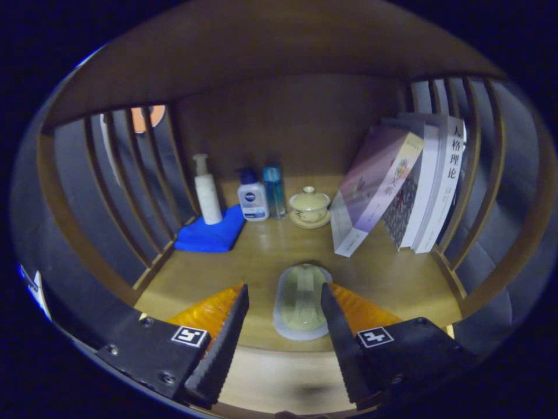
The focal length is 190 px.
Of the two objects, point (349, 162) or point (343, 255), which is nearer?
point (343, 255)

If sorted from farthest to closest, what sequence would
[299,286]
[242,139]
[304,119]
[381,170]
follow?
[242,139], [304,119], [381,170], [299,286]

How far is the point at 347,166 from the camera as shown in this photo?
374 mm

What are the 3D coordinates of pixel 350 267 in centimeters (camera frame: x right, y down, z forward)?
(11.2, 10.7, 26.9)

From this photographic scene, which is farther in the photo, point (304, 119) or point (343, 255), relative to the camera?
point (304, 119)

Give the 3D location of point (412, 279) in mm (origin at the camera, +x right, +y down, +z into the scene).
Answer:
(204, 124, 213)

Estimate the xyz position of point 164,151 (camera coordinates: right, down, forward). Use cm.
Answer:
(-26.8, -15.5, 35.2)

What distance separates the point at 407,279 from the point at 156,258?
0.461m

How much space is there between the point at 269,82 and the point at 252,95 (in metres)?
0.049

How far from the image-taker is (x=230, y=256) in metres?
0.334

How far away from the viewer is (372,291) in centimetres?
21.7

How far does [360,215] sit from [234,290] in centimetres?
20.8

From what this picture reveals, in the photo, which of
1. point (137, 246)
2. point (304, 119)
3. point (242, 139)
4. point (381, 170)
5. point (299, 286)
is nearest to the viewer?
point (299, 286)

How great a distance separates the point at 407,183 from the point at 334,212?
0.546 ft

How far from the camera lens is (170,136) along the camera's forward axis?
0.354 meters

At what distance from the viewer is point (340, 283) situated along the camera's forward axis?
0.243 m

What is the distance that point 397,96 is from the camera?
0.845 feet

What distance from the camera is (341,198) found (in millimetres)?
360

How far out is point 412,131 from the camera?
0.189 metres

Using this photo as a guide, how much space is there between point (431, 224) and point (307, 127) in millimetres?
312

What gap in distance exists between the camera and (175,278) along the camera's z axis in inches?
11.20

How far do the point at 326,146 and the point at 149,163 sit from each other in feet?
1.219

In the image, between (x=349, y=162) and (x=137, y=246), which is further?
(x=349, y=162)
